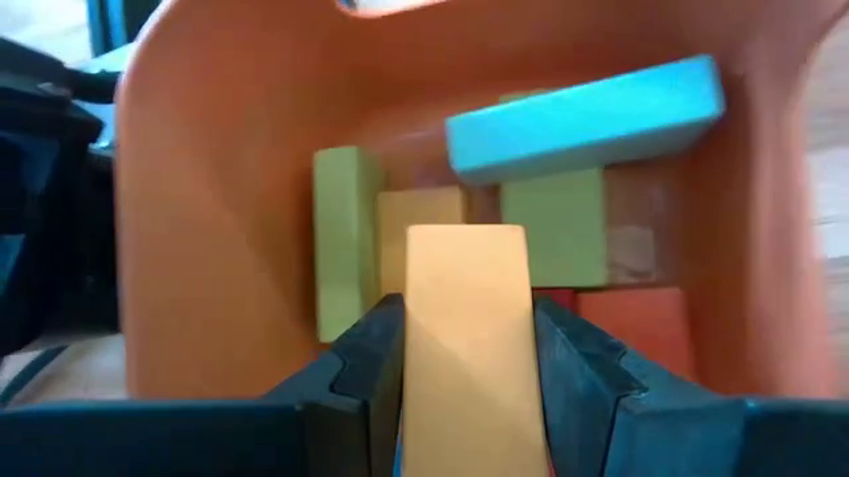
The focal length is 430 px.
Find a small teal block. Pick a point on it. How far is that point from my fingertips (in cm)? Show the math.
Where the fingertips would meet: at (467, 317), depth ~ 11.0 cm
Small teal block: at (632, 117), depth ~ 11.3 cm
Forward = object depth - fingertip depth = 11.3 - 11.0 = 0.3 cm
Right of the fingertips ~ 4.4 cm
Down from the fingertips ~ -5.2 cm
Distance = sqrt(forward**2 + right**2 + down**2) = sqrt(0.3**2 + 4.4**2 + (-5.2)**2) = 6.8 cm
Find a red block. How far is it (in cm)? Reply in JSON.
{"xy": [641, 313], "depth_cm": 12.9}
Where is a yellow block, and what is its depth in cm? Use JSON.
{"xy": [472, 431], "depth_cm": 8.7}
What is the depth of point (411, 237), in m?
0.106
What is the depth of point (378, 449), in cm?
7.0
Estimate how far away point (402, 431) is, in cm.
8.8
